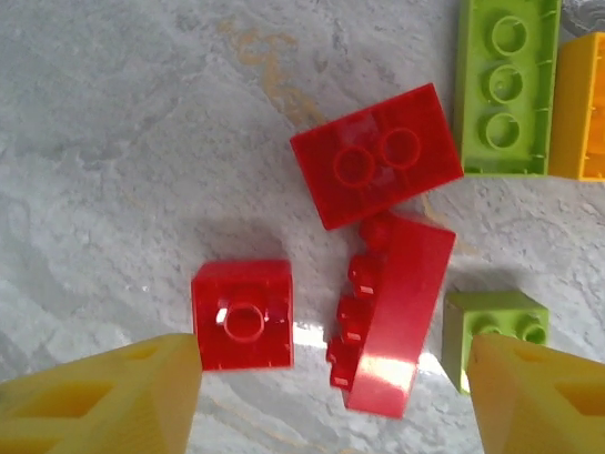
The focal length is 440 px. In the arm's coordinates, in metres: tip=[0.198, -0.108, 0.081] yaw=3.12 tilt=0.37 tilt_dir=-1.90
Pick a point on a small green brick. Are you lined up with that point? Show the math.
Small green brick: at (507, 42)
Spot straight below the gripper: (312, 270)
Error right in the picture ≈ 0.066 m
Error up in the picture ≈ 0.079 m
Picture right, in the arm's axes = (cos(yaw), sin(yaw)) = (cos(3.12), sin(3.12)) = (-1.000, 0.022)
Picture up, in the arm's axes = (-sin(yaw), cos(yaw)) = (-0.022, -1.000)
Move = error right * picture right + error up * picture up = 0.066 * (-1.000, 0.022) + 0.079 * (-0.022, -1.000) = (-0.068, -0.078) m
New position = tip + move = (0.198, -0.108) + (-0.068, -0.078) = (0.130, -0.186) m
Distance to move = sqrt((-0.068)^2 + (-0.078)^2) = 0.103 m
Lined up (within 0.02 m)? 0.103 >= 0.02, so no
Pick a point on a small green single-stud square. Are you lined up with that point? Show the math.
Small green single-stud square: at (513, 314)
Spot straight below the gripper: (312, 270)
Error right in the picture ≈ 0.069 m
Error up in the picture ≈ -0.014 m
Picture right, in the arm's axes = (cos(yaw), sin(yaw)) = (cos(3.12), sin(3.12)) = (-1.000, 0.022)
Picture up, in the arm's axes = (-sin(yaw), cos(yaw)) = (-0.022, -1.000)
Move = error right * picture right + error up * picture up = 0.069 * (-1.000, 0.022) + (-0.014) * (-0.022, -1.000) = (-0.069, 0.016) m
New position = tip + move = (0.198, -0.108) + (-0.069, 0.016) = (0.129, -0.092) m
Distance to move = sqrt((-0.069)^2 + 0.016^2) = 0.071 m
Lined up (within 0.02 m)? 0.071 >= 0.02, so no
